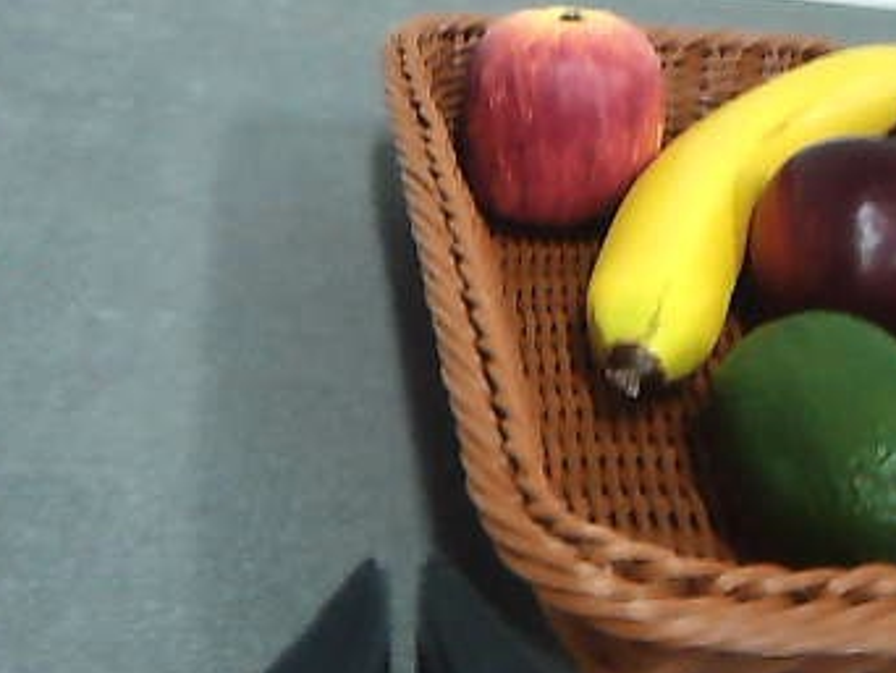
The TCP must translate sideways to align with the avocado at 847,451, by 0.095 metres right.
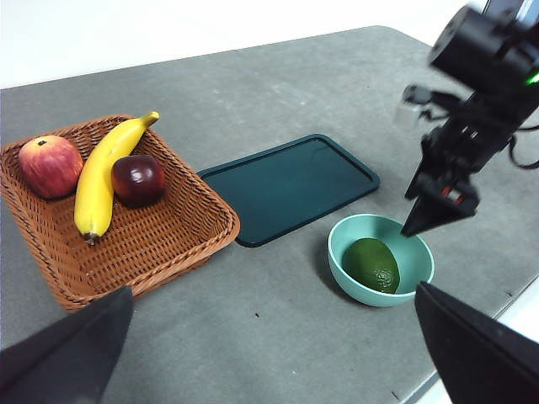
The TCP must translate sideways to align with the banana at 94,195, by 0.218 metres left.
